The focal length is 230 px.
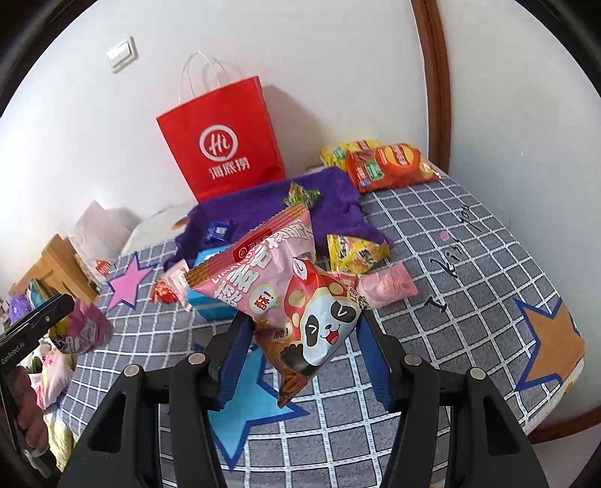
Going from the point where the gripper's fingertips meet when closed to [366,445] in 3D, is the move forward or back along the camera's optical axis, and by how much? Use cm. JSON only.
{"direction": "forward", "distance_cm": 3.2}

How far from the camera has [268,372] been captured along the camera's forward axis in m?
0.235

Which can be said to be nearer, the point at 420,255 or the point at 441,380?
the point at 441,380

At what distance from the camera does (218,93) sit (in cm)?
34.7

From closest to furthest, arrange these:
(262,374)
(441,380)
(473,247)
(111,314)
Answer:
(441,380)
(262,374)
(473,247)
(111,314)

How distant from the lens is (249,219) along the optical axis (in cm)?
45.3

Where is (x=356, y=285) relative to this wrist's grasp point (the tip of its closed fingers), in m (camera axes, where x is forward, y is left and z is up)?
(0.158, -0.064, -0.002)

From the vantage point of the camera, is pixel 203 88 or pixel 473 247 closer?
pixel 473 247

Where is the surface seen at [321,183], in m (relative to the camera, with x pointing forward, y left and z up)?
(0.465, -0.034, 0.150)

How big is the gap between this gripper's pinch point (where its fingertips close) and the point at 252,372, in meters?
0.159

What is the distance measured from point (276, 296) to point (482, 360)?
0.244 meters

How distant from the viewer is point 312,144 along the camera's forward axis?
572 mm

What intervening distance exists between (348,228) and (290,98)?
396 mm

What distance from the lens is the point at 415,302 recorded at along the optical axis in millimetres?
260

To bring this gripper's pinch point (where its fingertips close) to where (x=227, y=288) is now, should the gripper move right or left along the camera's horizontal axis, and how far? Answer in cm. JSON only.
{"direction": "left", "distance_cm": 3.6}

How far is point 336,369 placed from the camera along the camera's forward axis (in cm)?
22.2

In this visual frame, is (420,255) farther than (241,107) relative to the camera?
No

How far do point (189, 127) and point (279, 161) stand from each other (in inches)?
8.60

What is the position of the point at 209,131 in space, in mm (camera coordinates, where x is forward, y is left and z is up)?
(398, 198, 257)

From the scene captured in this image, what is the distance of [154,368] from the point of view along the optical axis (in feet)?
0.835

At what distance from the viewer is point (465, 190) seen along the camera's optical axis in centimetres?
39.5

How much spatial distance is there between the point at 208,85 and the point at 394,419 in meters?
0.704

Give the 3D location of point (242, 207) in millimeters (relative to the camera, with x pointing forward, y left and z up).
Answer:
(481, 136, 103)

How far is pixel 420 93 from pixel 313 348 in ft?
2.350

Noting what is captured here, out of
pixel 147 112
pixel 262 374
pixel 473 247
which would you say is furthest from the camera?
pixel 147 112

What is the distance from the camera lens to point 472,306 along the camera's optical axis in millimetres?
229

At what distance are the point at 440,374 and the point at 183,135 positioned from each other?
1.767ft
